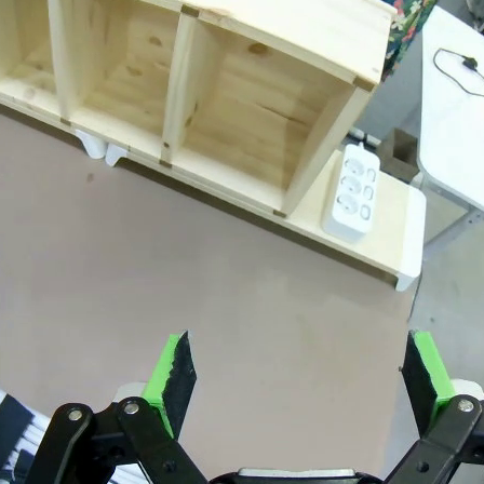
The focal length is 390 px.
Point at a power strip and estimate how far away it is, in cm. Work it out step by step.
Location: (354, 191)
Opposite edges: (330, 187), (374, 198)
Apparent size = √((374 − 330)² + (198 − 187)²) = 45 px
Physical size ≈ 7.6 cm
Distance = focal length × physical size / apparent size = 390 × 7.6 / 45 = 65.9 cm
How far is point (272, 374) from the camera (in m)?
0.54
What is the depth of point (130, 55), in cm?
61.2
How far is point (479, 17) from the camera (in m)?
4.35
